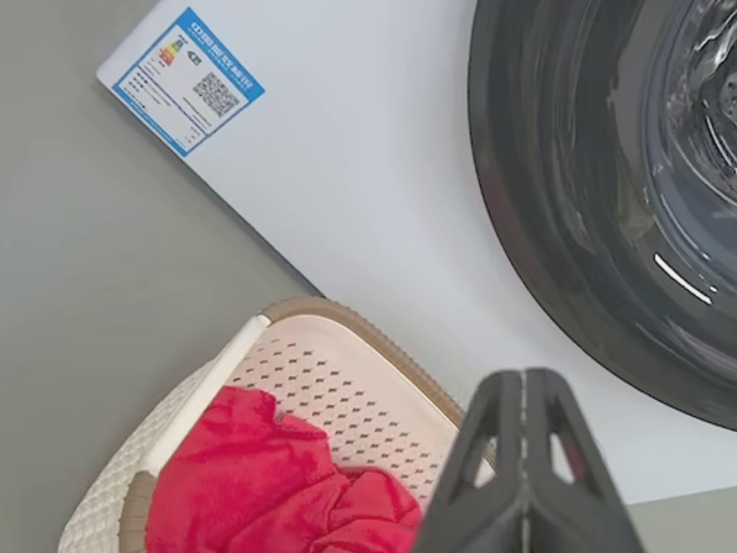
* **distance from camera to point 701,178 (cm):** 44
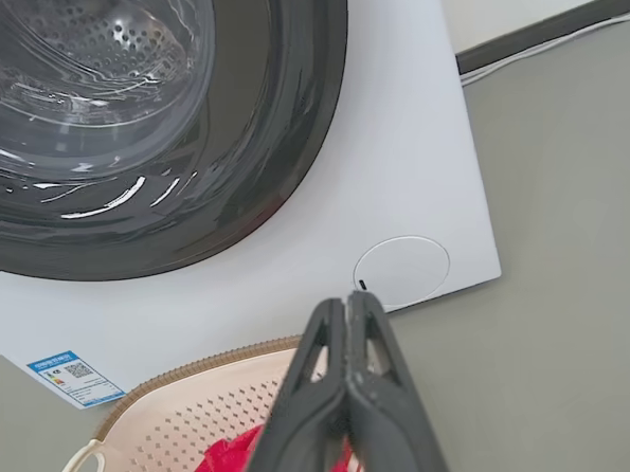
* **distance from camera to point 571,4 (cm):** 86
